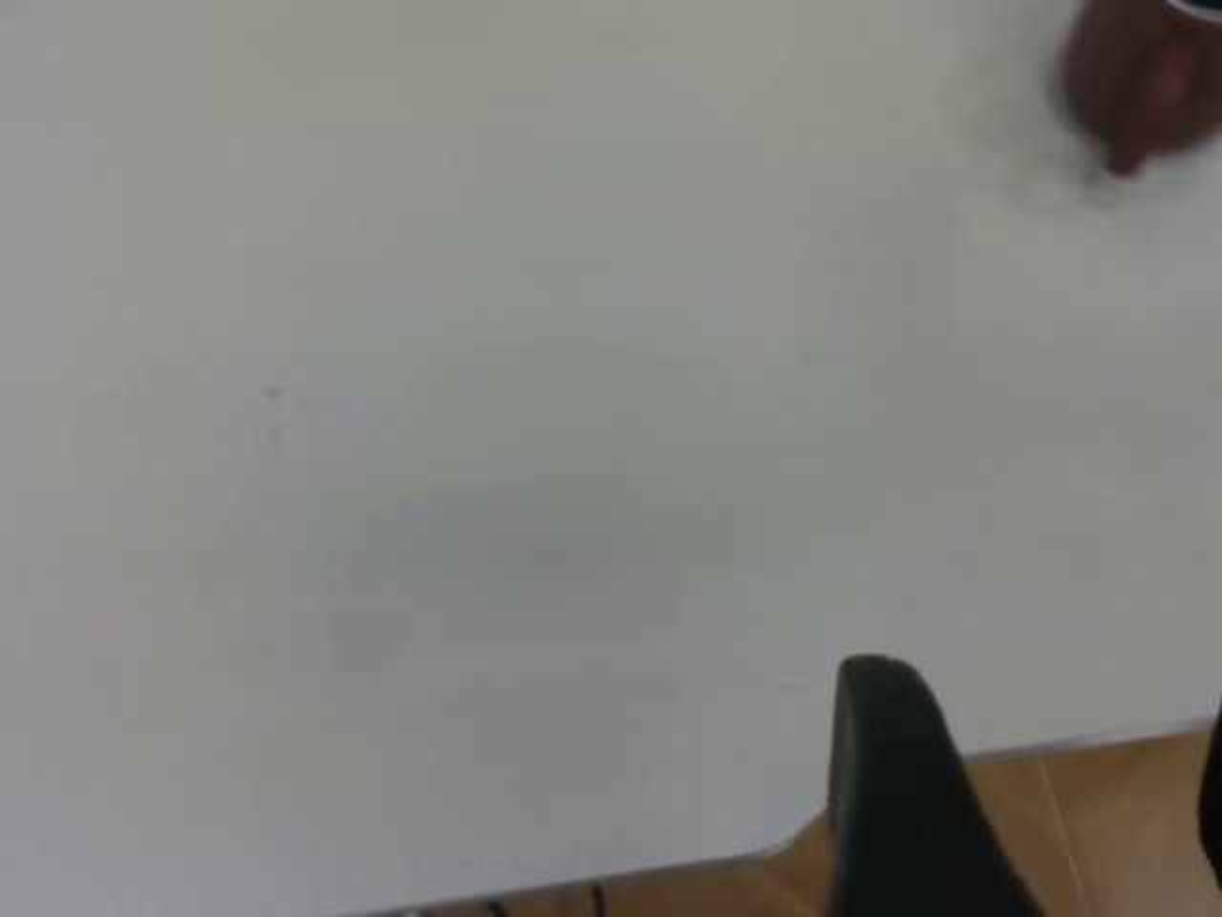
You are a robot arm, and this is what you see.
Which of the image's two halves, left or right, should you print if you want the red cup in the print? Right.
Hit the red cup from its right side, as seen in the image: would it move toward the picture's middle? Yes.
